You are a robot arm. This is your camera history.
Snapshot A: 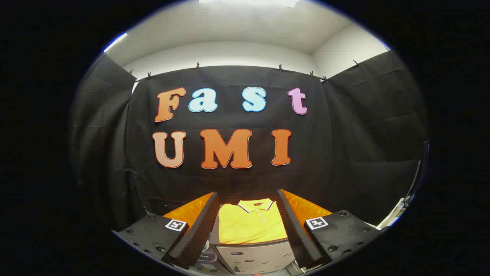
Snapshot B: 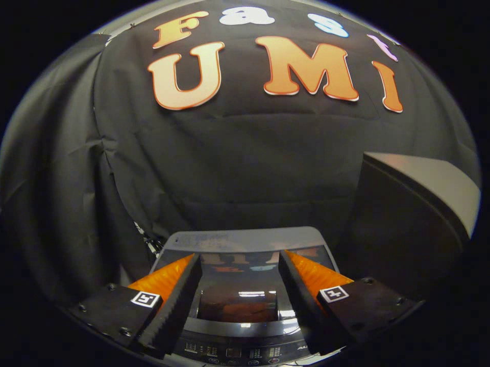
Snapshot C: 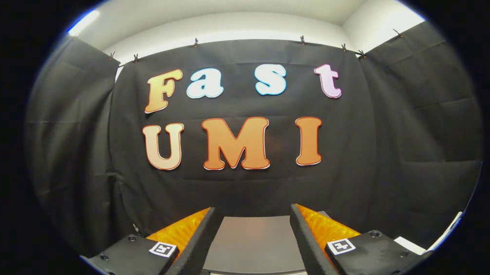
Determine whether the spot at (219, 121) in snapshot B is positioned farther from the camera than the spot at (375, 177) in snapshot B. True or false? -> true
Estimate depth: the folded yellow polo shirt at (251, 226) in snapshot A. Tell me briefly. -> 36.3 cm, roughly.
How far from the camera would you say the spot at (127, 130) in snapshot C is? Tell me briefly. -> Around 89.0 cm.
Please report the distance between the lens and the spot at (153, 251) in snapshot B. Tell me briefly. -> Maybe 76.8 cm.
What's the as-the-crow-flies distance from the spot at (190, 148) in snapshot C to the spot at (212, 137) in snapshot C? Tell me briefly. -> Somewhere around 15.0 cm.
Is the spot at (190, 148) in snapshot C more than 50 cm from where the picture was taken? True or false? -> true
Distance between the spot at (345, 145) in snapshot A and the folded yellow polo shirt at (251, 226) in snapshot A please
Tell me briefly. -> Best guess: 105.6 cm.
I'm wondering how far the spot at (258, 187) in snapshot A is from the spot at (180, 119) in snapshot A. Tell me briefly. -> Estimated: 84.8 cm.
